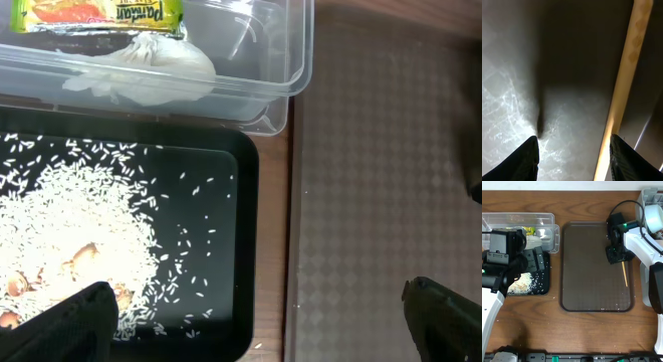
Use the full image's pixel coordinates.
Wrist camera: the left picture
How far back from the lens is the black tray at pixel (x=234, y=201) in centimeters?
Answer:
30.6 cm
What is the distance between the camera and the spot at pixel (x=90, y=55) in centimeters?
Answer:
28.5 cm
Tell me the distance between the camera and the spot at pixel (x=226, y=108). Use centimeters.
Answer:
27.6 cm
